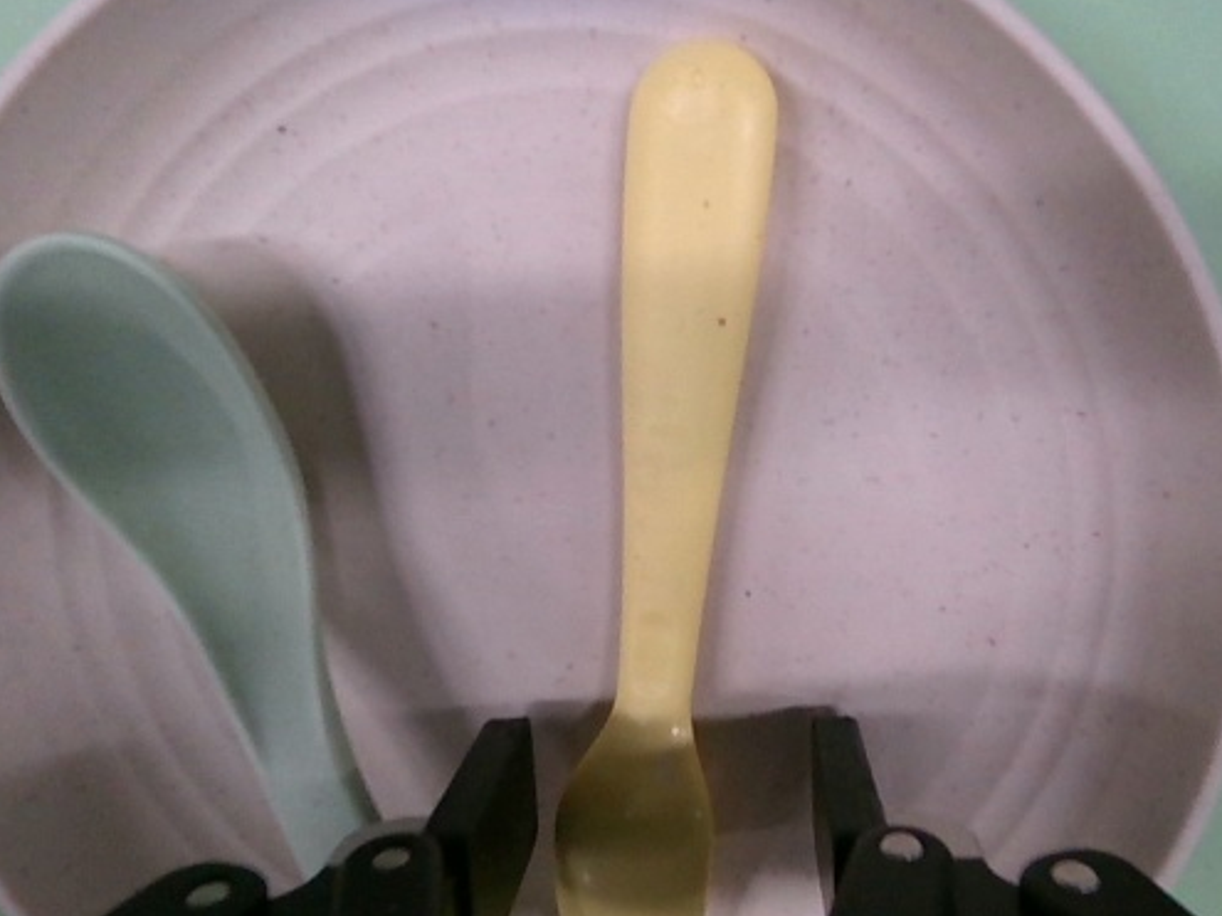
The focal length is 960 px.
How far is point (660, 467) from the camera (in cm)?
14.2
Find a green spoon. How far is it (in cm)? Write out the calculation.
Position in the image: (174, 487)
Edges: (33, 239), (341, 719)
Apparent span = sqrt((341 - 33)^2 + (719 - 239)^2) = 570 px
Actual span ≈ 8.2 cm
Distance = focal length * actual span / apparent span = 960 * 8.2 / 570 = 13.8 cm
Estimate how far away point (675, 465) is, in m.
0.14
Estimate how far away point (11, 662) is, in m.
0.15
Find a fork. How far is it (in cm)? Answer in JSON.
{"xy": [680, 462], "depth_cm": 14.2}
